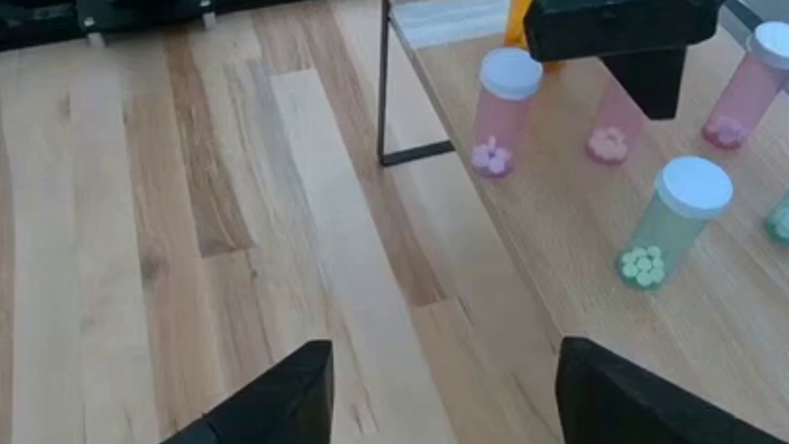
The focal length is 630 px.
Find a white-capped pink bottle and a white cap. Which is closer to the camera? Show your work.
White-capped pink bottle: at (778, 45), depth: about 28.7 cm
White cap: at (693, 181), depth: about 23.9 cm
Compare the depths: 23.9 < 28.7
Closer: white cap
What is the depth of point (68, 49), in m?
0.59
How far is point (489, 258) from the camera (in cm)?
46.9
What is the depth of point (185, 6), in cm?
59.3
